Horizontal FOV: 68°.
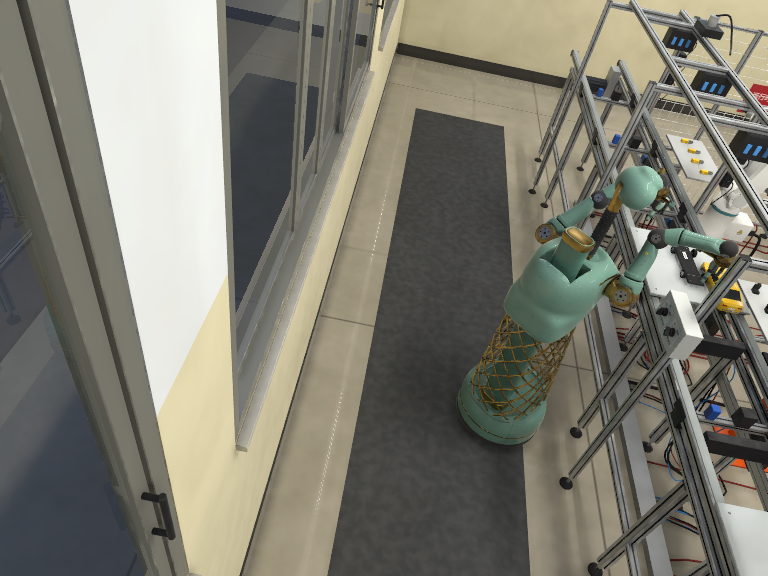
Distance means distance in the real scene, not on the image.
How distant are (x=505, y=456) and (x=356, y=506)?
72.9 cm

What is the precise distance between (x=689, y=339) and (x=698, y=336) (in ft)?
0.09

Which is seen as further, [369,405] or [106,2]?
[369,405]

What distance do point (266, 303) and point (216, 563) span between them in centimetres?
69.8

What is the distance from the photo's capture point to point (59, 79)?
1.374ft

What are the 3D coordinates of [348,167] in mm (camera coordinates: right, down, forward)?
(-186, -630, 2978)

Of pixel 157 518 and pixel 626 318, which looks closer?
pixel 157 518

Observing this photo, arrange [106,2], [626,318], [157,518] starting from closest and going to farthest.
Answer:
1. [106,2]
2. [157,518]
3. [626,318]

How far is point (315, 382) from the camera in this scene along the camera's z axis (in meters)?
2.72

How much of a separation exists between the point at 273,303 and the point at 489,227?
242.2 cm

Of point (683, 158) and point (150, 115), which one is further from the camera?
point (683, 158)

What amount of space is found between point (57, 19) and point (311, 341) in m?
2.44

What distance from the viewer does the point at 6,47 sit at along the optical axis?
1.205 ft

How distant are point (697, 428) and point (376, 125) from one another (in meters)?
3.46

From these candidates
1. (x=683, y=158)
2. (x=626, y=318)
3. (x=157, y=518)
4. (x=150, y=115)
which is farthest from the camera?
(x=626, y=318)

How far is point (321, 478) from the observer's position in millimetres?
2377

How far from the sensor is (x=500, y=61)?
5.64m

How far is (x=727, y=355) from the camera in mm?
2158

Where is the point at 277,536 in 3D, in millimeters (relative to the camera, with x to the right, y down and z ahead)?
(-408, 952, 2181)

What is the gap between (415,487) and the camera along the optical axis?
2.41 metres

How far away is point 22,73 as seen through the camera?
1.270 ft

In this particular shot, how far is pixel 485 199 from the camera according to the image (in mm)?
4069

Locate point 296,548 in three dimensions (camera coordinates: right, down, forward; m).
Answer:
(-0.332, 0.988, 2.161)
